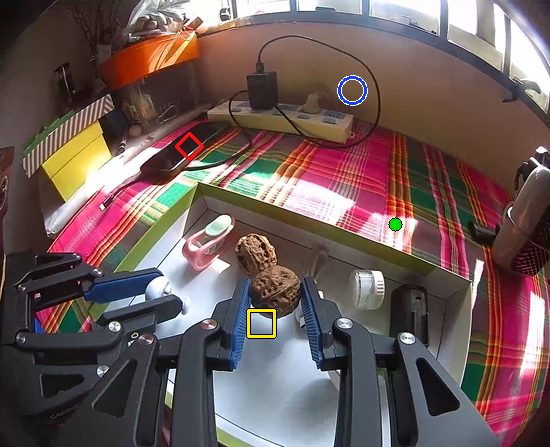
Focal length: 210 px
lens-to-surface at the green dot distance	18.2 cm
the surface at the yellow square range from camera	13.4 cm
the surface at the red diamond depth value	27.4 cm
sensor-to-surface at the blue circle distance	31.0 cm
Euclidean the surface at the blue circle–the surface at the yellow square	40.2 cm
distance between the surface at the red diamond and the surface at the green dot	28.4 cm
